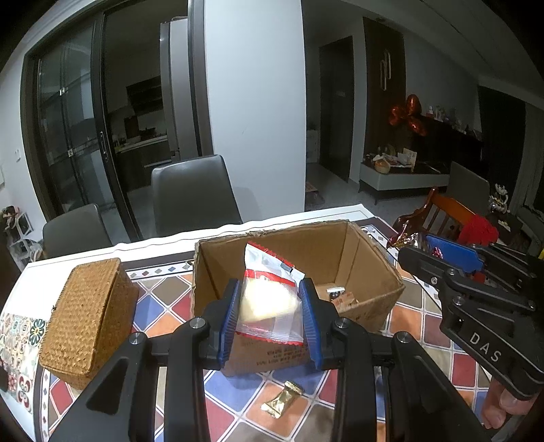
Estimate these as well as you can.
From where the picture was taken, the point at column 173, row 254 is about 49.5 cm away.
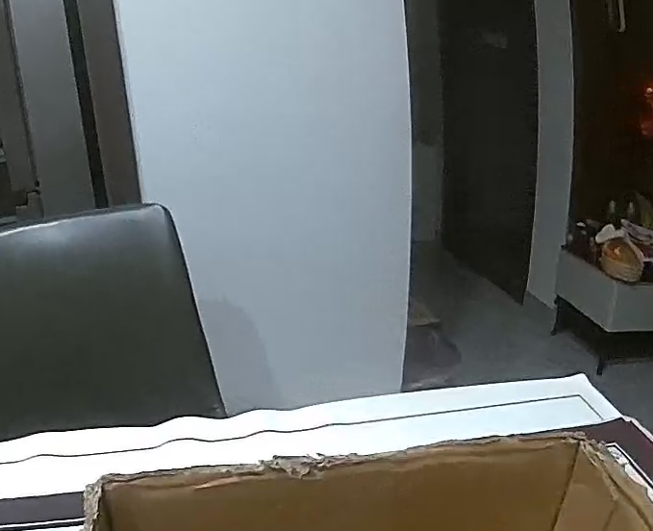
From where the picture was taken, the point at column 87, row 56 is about 107.1 cm away.
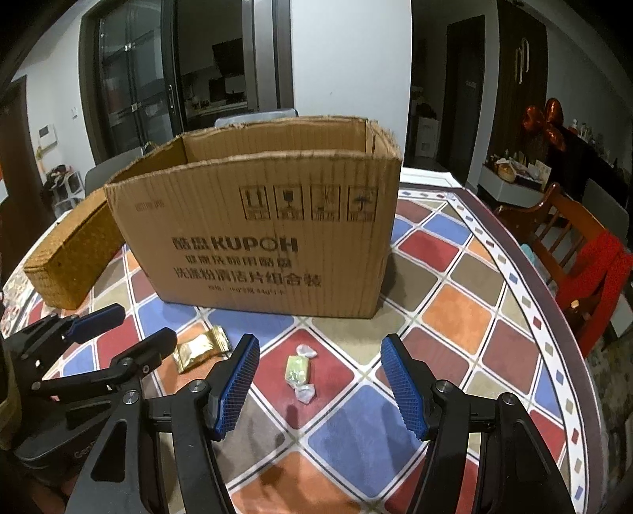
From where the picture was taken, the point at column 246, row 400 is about 16.8 cm away.
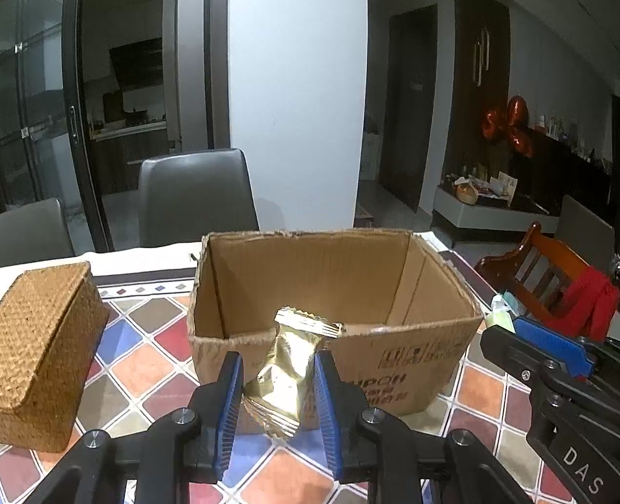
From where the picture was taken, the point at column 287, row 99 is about 116.7 cm away.
